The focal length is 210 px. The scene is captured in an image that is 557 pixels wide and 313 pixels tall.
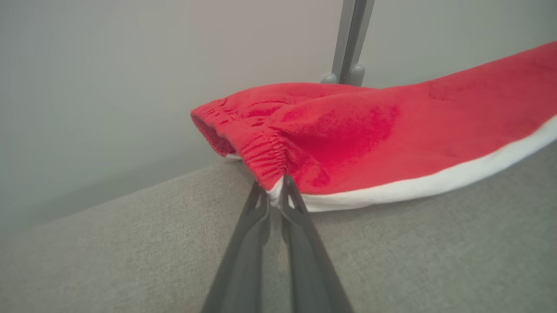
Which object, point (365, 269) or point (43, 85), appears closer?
point (365, 269)

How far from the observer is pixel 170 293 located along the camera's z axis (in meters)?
0.122

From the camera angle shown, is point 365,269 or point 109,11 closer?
point 365,269

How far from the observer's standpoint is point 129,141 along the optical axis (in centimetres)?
36.1

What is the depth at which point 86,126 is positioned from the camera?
0.314m

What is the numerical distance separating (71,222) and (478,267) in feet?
0.914

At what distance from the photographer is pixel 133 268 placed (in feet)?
0.431

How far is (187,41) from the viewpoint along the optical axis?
301 mm

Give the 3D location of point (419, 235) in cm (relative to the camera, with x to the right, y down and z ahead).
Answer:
(8.6, 4.2, 12.7)

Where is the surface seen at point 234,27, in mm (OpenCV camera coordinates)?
(-63, -207, 315)

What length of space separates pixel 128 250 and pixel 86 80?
266 mm

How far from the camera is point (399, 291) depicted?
10.9 cm

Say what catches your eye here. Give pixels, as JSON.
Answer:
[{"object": "red garment", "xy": [370, 126]}]

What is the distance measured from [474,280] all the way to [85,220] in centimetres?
26.1

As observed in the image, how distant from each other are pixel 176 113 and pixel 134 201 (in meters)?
0.238

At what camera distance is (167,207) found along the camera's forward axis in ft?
0.530

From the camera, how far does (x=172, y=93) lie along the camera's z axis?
0.344 m

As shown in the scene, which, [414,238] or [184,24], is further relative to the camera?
[184,24]
